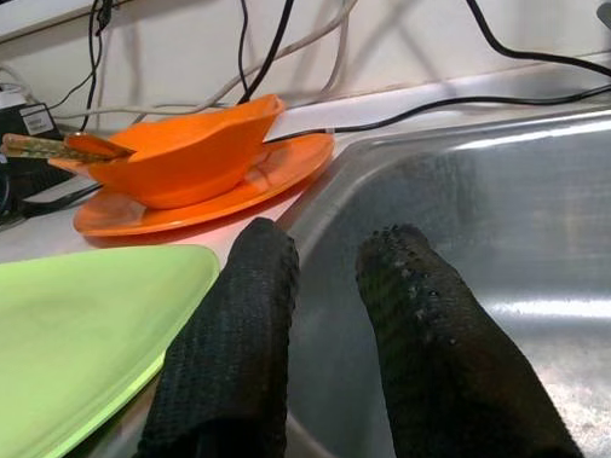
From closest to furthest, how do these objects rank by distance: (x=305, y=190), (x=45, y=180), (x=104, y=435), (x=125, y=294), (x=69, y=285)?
1. (x=104, y=435)
2. (x=125, y=294)
3. (x=69, y=285)
4. (x=305, y=190)
5. (x=45, y=180)

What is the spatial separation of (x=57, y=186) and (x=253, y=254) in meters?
0.621

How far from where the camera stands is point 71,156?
303 millimetres

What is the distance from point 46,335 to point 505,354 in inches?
8.81

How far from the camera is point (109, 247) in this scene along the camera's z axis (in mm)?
343

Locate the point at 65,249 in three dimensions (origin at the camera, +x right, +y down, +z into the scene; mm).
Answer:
(-183, 15, 365)

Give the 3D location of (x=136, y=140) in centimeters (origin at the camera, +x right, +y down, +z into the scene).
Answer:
(-16.5, -8.6, 46.2)

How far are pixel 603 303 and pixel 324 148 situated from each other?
0.889 ft

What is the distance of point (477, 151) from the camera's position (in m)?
0.403

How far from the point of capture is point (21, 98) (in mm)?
613

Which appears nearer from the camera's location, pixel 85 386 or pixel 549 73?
pixel 85 386

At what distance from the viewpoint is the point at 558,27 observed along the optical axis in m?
0.444

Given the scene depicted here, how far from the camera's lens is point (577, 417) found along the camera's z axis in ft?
1.134

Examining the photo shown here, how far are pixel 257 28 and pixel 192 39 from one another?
88 mm

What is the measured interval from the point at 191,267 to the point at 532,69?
39.7 cm

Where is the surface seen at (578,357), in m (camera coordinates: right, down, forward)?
(0.218, 0.102, 0.390)

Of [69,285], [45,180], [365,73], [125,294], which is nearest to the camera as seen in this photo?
[125,294]

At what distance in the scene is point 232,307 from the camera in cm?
6.9

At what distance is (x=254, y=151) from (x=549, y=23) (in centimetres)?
30.8

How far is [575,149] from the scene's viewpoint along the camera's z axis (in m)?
0.383

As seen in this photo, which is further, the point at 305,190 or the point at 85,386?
the point at 305,190

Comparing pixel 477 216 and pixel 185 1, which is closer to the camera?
pixel 477 216

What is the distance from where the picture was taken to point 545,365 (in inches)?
15.45
